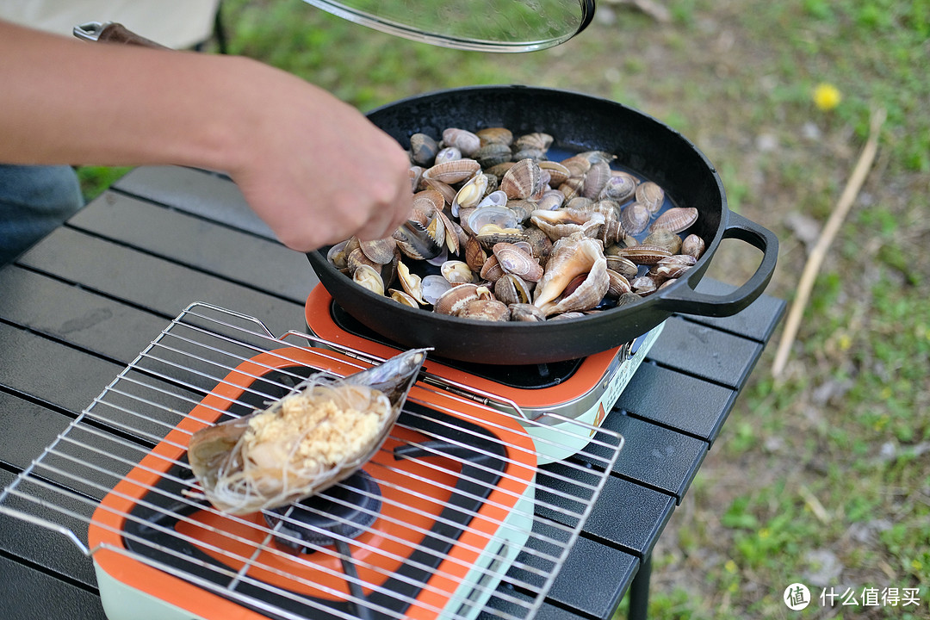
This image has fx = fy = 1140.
| camera depth of pixel (80, 80) | 579 mm. |
| straight-line distance the pile of clam seen at (523, 233) to the open clam shell seen at (301, 437) | 229 mm. |
| the pile of clam seen at (523, 233) camera depth | 773 mm. |
| distance from camera to the open clam shell seen at (301, 437) | 630 mm. |
| pixel (63, 368) depth (from camera) | 822 mm. |
| pixel (421, 7) or pixel (278, 205) in front | Pixel (278, 205). |
| dist pixel (80, 80) to pixel (278, 205) | 117 mm. |
